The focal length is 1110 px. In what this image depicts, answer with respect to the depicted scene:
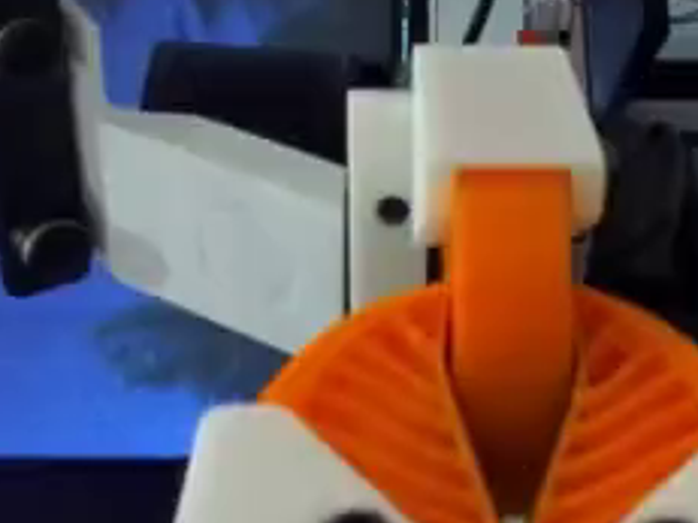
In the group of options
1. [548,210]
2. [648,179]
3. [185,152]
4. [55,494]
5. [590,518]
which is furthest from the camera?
[55,494]

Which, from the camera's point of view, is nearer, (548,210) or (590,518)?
(590,518)

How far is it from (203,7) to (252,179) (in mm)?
2756

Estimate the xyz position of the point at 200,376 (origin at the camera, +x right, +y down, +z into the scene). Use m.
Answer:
(-0.325, 0.258, 2.551)

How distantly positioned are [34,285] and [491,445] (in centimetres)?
24.1

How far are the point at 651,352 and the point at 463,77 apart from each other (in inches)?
4.44

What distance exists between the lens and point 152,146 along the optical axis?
1.046ft

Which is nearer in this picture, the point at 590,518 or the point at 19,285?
the point at 590,518

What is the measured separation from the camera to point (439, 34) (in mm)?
2339

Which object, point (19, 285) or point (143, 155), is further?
point (19, 285)

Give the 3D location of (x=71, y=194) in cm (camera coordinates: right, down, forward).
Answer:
(-8.1, -2.0, 33.8)

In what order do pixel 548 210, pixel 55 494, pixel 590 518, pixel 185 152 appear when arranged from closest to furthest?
pixel 590 518 < pixel 548 210 < pixel 185 152 < pixel 55 494

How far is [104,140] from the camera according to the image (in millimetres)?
327

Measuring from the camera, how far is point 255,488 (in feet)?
0.397

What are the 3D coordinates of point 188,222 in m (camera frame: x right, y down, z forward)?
(-0.044, -0.011, 0.321)

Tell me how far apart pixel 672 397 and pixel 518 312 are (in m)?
0.022

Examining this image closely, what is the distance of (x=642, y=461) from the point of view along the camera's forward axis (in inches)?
4.95

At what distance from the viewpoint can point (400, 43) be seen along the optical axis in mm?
2459

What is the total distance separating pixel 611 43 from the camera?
0.904 m

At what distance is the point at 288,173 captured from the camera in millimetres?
306

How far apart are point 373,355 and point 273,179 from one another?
0.535 feet

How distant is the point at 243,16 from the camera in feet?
9.649

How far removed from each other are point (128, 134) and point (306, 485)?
21.7cm
